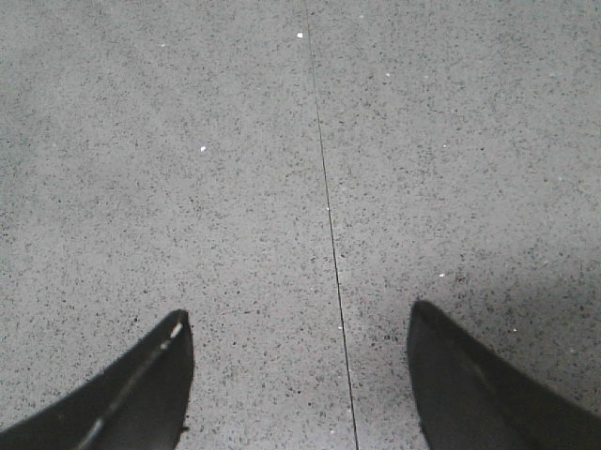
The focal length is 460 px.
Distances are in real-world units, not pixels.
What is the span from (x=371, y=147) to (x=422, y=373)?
0.289 m

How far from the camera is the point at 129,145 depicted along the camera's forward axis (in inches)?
17.71

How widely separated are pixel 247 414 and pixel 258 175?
0.187 meters

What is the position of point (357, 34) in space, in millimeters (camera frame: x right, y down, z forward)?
(55, -165, 427)

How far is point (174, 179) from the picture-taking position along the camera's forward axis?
0.419 m

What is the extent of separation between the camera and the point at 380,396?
30.4 cm

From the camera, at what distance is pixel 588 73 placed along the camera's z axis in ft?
1.151

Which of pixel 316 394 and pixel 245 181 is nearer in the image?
pixel 316 394

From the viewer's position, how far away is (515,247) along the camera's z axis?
0.317m

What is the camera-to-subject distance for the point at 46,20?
1.858 feet

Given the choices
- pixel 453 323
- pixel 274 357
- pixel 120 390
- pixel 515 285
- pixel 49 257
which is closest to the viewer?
pixel 120 390

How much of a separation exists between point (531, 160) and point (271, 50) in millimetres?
254

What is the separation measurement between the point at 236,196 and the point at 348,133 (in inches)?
4.30

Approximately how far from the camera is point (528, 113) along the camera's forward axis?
0.351 meters

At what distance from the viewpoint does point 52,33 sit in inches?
21.76

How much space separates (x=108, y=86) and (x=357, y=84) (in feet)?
0.873

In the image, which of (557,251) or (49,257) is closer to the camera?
(557,251)

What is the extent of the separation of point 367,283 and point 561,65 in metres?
0.226

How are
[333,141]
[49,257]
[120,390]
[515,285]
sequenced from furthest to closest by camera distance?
[49,257] > [333,141] > [515,285] > [120,390]

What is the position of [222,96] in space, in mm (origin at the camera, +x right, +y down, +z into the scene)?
(-72, -113, 442)

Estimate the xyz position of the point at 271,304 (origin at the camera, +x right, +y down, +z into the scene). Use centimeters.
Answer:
(-1.9, 6.8, 34.8)

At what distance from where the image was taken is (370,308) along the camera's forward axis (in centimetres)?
32.7

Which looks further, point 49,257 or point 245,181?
point 49,257
